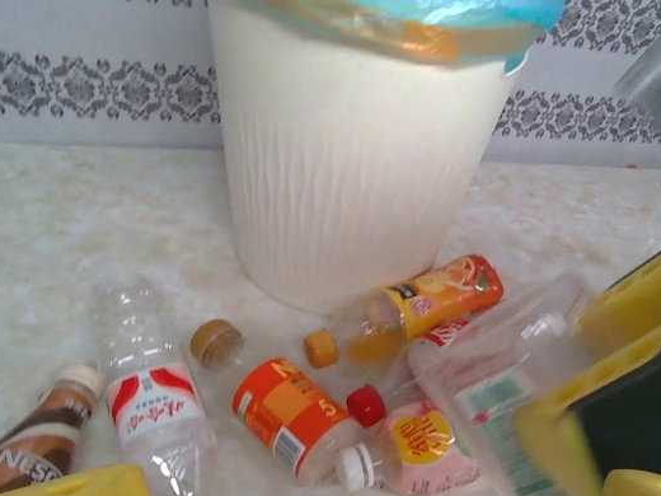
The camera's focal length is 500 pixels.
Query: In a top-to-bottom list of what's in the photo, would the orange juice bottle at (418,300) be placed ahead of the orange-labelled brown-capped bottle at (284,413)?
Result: Yes
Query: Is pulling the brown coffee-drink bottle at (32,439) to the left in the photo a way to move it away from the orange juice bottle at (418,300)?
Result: Yes
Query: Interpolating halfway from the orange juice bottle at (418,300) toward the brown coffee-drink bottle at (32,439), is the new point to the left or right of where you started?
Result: Left
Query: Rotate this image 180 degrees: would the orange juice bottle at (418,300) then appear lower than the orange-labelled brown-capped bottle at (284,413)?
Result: Yes
